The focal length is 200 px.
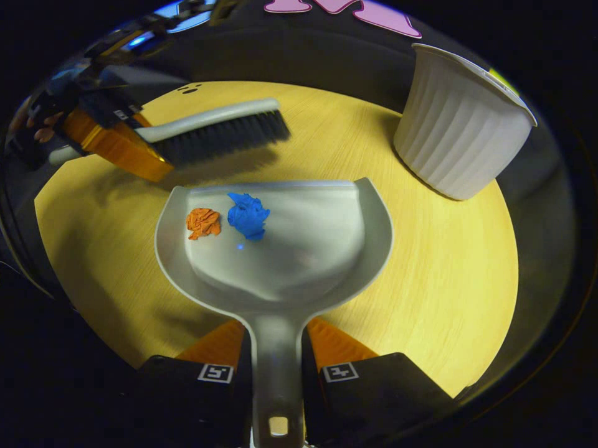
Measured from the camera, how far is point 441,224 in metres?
0.214

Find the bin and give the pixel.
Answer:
(458, 124)

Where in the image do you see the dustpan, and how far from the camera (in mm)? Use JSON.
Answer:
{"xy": [304, 243], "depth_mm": 178}

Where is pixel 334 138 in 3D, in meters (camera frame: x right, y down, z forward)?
(0.059, -0.153, 0.285)

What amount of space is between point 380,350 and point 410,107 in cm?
33.2

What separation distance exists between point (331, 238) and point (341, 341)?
0.351 feet

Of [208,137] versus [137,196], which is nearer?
[208,137]

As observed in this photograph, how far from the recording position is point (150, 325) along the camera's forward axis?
0.128 m

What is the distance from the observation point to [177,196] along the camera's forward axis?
0.553 ft

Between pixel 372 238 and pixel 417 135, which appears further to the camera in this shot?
pixel 417 135

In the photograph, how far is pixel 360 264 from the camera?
0.537 ft

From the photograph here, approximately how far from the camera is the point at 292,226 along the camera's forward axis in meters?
0.184

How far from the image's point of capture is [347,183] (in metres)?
0.197

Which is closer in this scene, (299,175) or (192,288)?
(192,288)

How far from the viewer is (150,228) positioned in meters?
0.183

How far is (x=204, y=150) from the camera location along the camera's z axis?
0.491ft

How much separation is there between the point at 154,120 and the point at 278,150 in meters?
0.352

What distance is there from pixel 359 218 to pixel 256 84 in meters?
0.541

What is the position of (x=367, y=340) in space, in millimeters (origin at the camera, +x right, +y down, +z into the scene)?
(65, 114, 140)
